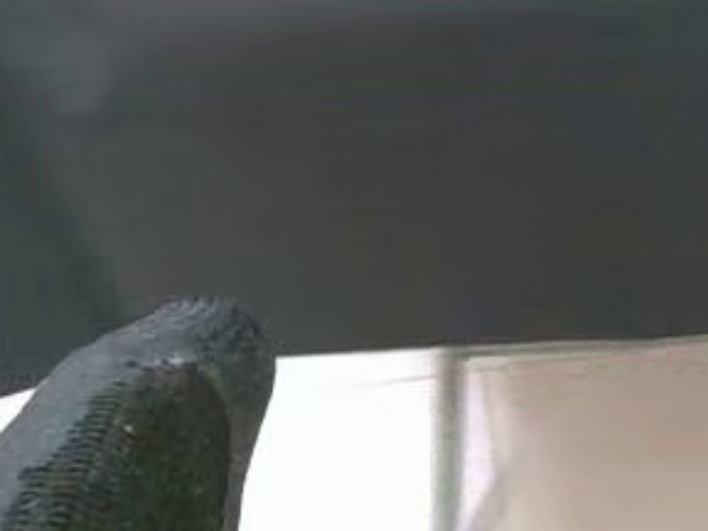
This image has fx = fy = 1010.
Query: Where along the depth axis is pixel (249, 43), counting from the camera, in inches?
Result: Roughly 9 in
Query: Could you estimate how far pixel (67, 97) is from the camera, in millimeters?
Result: Roughly 235 mm
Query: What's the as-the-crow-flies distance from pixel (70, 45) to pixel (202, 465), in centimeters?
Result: Roughly 16 cm
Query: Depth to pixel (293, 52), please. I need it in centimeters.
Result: Roughly 22 cm
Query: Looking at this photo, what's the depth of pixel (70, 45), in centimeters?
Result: Roughly 23 cm
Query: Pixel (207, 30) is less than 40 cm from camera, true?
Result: Yes
